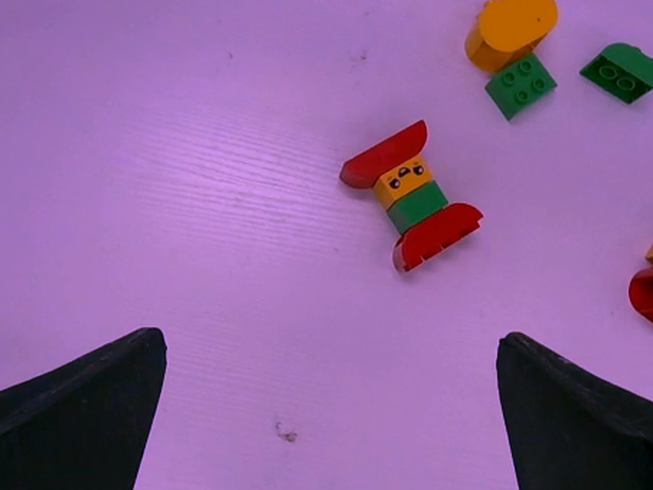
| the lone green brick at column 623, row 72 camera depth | 0.412 meters. |
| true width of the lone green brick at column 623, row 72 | 0.047 meters. |
